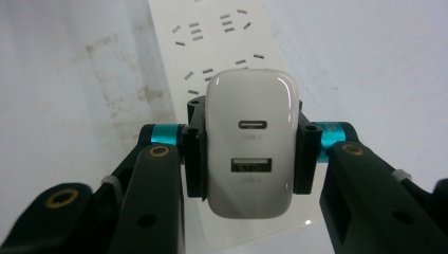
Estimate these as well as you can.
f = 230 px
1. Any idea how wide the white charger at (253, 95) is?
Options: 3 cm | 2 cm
3 cm
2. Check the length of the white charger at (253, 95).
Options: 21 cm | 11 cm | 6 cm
6 cm
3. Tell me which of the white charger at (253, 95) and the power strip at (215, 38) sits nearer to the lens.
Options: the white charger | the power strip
the white charger
